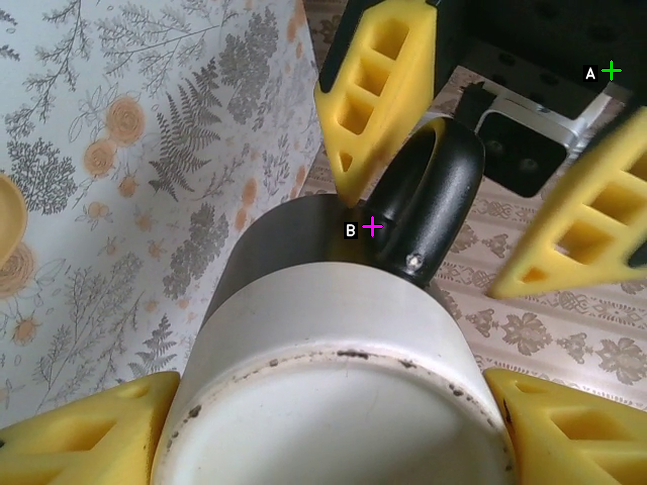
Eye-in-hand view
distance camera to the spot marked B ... 4.3 in
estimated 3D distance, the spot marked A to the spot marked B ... 3.5 in
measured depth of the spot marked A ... 4.7 in
